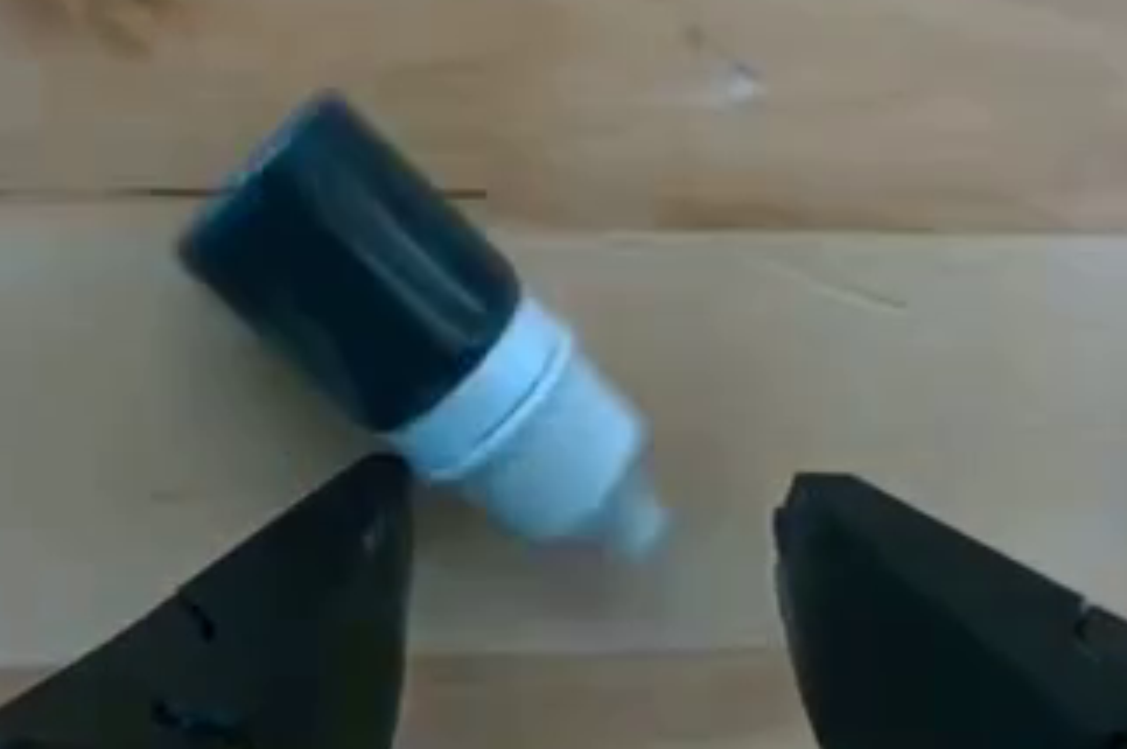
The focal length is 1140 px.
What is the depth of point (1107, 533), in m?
0.117
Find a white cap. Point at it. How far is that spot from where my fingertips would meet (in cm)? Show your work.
Where the fingertips would meet: at (601, 506), depth: about 11.0 cm
White cap: at (537, 439), depth: about 9.8 cm
Ahead = object depth - fingertip depth = 9.8 - 11.0 = -1.2 cm
Right of the fingertips: about -0.7 cm
Down from the fingertips: about -0.8 cm
Distance = sqrt(ahead^2 + right^2 + down^2) = sqrt((-1.2)^2 + (-0.7)^2 + (-0.8)^2) = 1.6 cm
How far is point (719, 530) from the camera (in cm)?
11.3
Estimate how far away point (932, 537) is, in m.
0.087
